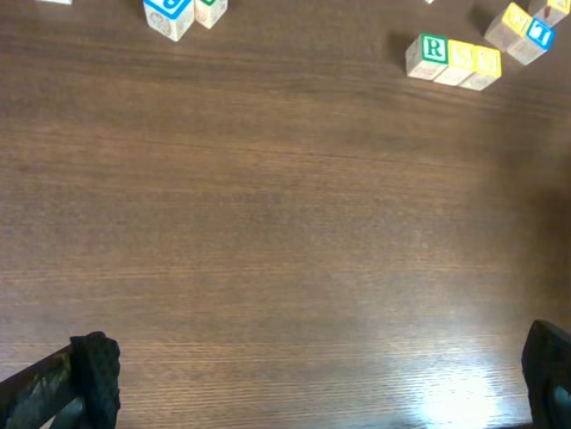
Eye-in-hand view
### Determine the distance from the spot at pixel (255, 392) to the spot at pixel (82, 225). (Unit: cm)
19.0 cm

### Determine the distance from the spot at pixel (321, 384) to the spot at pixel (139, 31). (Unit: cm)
34.4 cm

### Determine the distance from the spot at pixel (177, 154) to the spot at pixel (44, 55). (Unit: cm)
13.3 cm

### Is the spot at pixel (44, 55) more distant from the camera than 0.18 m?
Yes

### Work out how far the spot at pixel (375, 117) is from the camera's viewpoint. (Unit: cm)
37.8 cm

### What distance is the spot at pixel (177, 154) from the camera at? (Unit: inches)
13.2 in

